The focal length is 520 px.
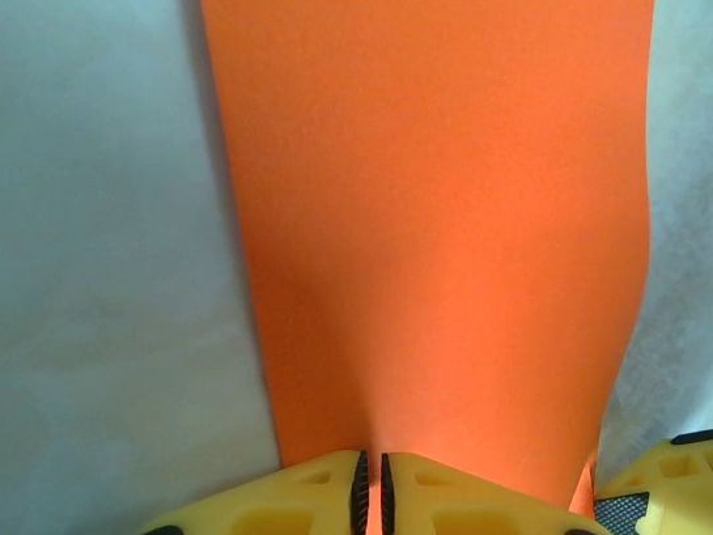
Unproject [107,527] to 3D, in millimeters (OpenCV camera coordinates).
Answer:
(-33, 35, 68)

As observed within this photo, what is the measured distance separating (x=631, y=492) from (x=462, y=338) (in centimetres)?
9.4

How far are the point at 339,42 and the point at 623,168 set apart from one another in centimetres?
8.1

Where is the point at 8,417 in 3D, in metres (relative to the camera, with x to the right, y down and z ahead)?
(-0.039, 0.017, 0.058)

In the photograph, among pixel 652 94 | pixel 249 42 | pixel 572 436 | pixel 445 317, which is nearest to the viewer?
pixel 249 42

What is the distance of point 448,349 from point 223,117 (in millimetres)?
61

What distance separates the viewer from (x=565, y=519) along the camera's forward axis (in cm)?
6.5

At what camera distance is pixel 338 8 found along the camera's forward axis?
6.8 cm

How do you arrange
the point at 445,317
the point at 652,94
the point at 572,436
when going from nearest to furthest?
the point at 445,317 → the point at 652,94 → the point at 572,436

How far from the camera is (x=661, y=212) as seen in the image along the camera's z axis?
0.443ft

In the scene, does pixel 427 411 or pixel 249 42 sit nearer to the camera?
pixel 249 42

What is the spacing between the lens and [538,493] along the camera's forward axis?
0.139 meters

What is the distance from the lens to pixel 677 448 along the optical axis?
0.159m

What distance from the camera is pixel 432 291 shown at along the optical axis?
93 millimetres

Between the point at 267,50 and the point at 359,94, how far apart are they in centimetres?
1.5

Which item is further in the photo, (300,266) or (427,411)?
(427,411)

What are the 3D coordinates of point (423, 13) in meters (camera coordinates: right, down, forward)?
(0.010, -0.037, 0.076)

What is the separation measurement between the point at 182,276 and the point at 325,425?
0.121 ft

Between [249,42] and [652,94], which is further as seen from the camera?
[652,94]

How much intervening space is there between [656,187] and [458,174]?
7.2cm

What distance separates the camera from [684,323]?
167 mm

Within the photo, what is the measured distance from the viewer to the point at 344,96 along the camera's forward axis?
0.072 metres

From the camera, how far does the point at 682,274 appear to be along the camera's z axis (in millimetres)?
154
